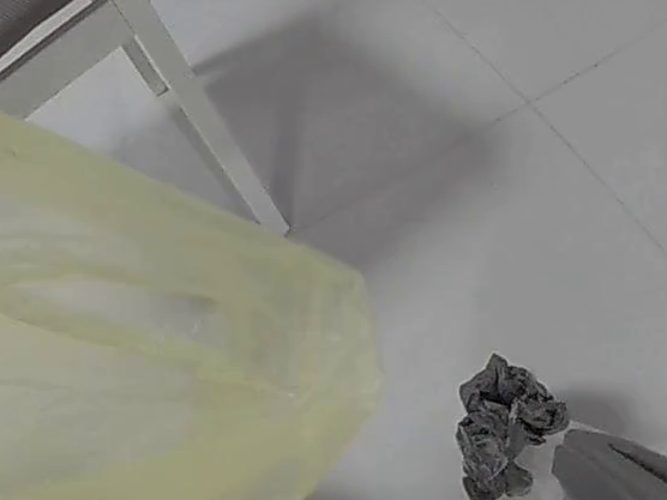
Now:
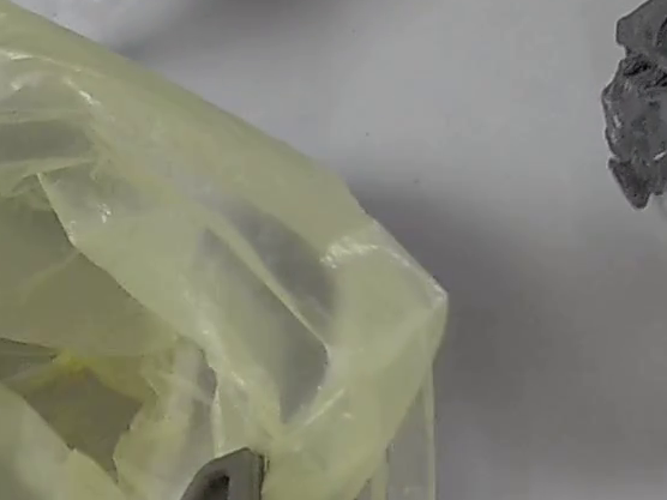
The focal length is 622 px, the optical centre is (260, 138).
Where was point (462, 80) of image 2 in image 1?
[379, 409]
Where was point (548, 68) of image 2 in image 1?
[441, 399]
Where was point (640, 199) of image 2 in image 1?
out of view
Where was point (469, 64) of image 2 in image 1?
[385, 396]
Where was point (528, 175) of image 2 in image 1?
[424, 479]
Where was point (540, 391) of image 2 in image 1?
out of view
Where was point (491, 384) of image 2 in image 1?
out of view
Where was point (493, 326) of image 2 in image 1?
out of view
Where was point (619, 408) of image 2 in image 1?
out of view
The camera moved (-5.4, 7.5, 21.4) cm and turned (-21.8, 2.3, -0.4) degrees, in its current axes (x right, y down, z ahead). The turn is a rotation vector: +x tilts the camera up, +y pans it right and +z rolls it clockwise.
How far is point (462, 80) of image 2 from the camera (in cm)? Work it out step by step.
Match in image 1: (379, 409)
Lens distortion: too large to triangulate
Depth ≈ 44.2 cm
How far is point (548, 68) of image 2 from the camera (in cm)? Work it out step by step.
Match in image 1: (441, 399)
Lens distortion: too large to triangulate
Depth ≈ 42.3 cm
